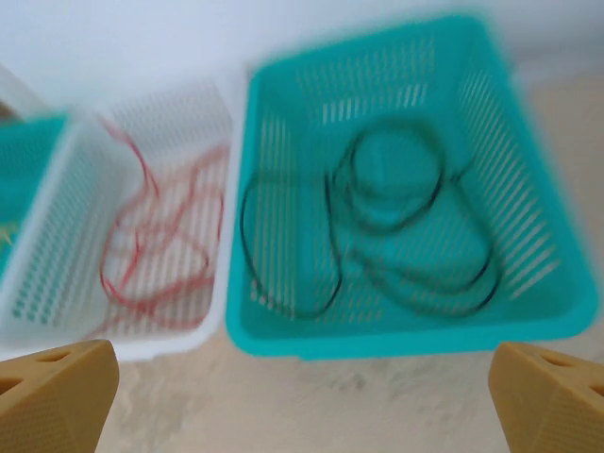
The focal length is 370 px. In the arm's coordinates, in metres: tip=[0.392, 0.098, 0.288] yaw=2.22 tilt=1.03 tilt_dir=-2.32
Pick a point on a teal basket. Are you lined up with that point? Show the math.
Teal basket: pixel (403, 228)
Going straight down, the gripper lands at: (390, 419)
Gap right in the picture ≈ 0.035 m
Gap up in the picture ≈ 0.182 m
Picture right, in the arm's axes = (cos(yaw), sin(yaw)) = (cos(2.22), sin(2.22)) = (-0.605, 0.797)
Picture up, in the arm's axes = (-sin(yaw), cos(yaw)) = (-0.797, -0.605)
Move = gap right × picture right + gap up × picture up = 0.035 × (-0.605, 0.797) + 0.182 × (-0.797, -0.605) = (-0.166, -0.082) m
Goal = tip + move = (0.392, 0.098) + (-0.166, -0.082) = (0.226, 0.016) m
Length of the move = √((-0.166)² + (-0.082)²) = 0.185 m
Lined up (within 0.02 m)? 0.185 ≥ 0.02, so no
